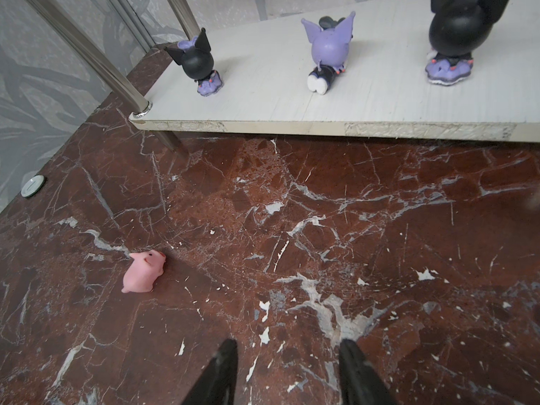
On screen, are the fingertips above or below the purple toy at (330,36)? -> Below
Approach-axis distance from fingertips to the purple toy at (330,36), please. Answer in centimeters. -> 19.5 centimeters
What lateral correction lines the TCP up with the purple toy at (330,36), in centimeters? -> Right 3.8 centimeters
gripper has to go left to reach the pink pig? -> Yes
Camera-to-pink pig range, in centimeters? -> 25.2 centimeters
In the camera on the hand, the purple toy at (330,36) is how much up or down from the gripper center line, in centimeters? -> Up 12.5 centimeters
